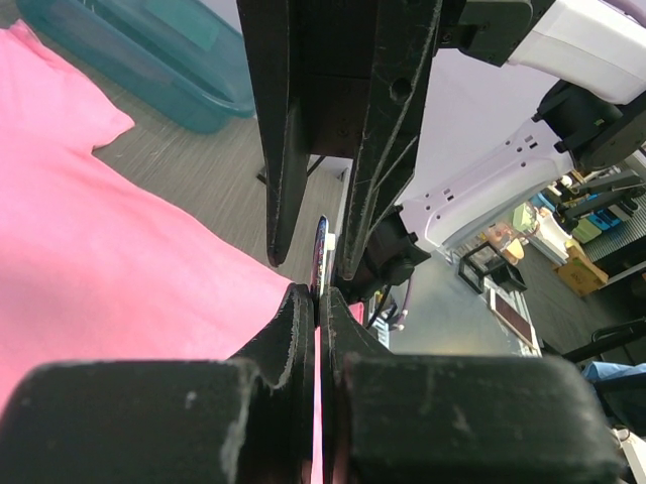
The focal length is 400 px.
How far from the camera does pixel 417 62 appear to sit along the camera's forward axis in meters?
0.145

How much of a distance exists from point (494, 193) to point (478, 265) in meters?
0.505

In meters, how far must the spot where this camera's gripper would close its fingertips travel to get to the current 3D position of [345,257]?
0.029

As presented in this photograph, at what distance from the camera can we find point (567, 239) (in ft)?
4.748

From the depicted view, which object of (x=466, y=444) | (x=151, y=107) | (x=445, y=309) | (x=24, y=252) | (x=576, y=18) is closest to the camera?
(x=466, y=444)

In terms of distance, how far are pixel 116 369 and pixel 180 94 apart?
0.588 meters

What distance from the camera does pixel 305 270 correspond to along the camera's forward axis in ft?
1.898

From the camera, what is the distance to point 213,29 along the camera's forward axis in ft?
2.265

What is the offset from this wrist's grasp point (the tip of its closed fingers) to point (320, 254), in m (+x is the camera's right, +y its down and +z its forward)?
(0.002, -0.015, -0.008)

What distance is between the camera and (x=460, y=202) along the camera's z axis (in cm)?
47.7

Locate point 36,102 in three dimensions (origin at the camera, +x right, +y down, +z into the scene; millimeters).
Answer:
(-331, -164, 452)

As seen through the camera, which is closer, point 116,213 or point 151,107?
point 116,213

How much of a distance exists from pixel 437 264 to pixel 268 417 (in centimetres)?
83.2

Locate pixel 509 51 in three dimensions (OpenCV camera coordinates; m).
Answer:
(0.125, -0.130, 0.265)

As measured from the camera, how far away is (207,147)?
0.598 metres

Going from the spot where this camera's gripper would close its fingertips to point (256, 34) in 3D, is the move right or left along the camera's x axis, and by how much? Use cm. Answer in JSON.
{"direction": "left", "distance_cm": 2.3}

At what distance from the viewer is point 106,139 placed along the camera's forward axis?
1.591 feet

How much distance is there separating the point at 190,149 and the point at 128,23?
0.288 metres

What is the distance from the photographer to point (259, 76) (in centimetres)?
16.2

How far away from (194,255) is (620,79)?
1.502ft

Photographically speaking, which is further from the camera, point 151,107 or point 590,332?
point 590,332

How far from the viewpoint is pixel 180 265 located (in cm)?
44.6

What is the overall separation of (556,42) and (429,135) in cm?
47.7

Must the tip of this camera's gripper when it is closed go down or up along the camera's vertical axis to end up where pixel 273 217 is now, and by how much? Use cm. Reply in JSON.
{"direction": "up", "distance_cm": 3.0}

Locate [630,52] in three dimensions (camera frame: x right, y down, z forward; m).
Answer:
(0.251, -0.157, 0.321)

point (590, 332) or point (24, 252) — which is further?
point (590, 332)

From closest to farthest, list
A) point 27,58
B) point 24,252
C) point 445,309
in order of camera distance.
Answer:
1. point 24,252
2. point 27,58
3. point 445,309
